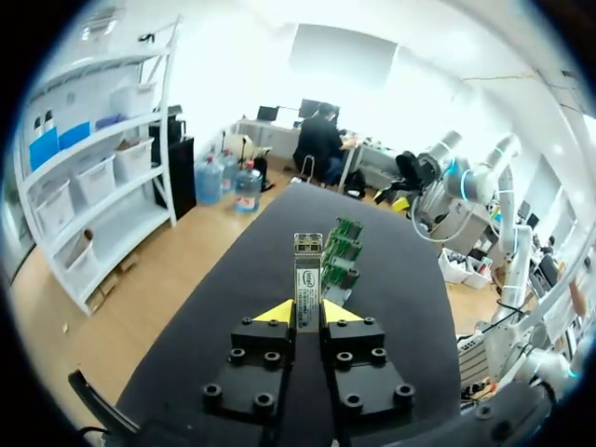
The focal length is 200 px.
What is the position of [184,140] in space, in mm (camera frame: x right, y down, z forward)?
(-1050, -752, 1320)

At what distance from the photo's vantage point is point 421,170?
439mm

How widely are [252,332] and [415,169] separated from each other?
0.506 metres

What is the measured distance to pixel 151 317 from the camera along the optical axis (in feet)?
2.660

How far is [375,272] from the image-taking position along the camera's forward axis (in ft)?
1.768

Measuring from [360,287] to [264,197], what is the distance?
1.892m

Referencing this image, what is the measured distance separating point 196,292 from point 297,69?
3.420 m

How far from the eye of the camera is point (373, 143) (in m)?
2.585

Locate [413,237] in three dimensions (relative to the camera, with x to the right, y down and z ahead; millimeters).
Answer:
(456, 44, 750)

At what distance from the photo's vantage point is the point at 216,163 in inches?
69.52

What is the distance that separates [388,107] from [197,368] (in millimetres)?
3343

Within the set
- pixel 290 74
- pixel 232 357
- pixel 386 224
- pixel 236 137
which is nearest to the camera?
pixel 232 357

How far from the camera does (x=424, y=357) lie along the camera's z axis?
12.78 inches

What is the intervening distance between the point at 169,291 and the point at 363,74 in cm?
349.3

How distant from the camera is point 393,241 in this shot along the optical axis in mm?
690

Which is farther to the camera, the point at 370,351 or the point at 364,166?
the point at 364,166

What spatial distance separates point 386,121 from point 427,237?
253.4 centimetres

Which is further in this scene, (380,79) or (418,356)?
(380,79)

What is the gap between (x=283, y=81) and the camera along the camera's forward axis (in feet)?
8.516

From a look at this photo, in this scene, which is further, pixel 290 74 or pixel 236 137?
pixel 290 74

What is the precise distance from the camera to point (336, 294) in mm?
345

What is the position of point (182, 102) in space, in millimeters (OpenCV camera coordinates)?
(-1291, -1288, 1404)

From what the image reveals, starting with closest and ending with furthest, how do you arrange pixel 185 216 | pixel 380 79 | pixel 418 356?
pixel 418 356 → pixel 185 216 → pixel 380 79
